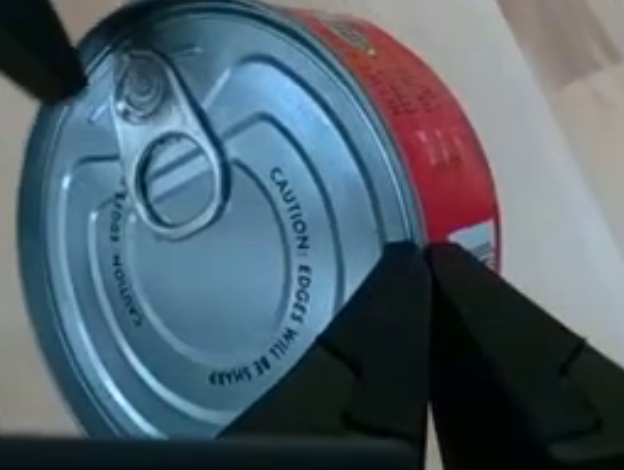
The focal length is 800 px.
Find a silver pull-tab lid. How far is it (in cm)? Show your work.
Pixel: (160, 121)
Edge pixels: (154, 53), (187, 237)
Span in the image = √((187 - 154)² + (237 - 53)²) = 187 px
Physical span ≈ 3.1 cm
Depth = focal length · physical span / span in the image = 800 · 3.1 / 187 = 13.3 cm
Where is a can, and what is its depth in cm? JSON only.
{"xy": [259, 151], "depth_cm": 12.6}
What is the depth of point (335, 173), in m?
0.12
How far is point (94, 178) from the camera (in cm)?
14.2
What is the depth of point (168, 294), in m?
0.14
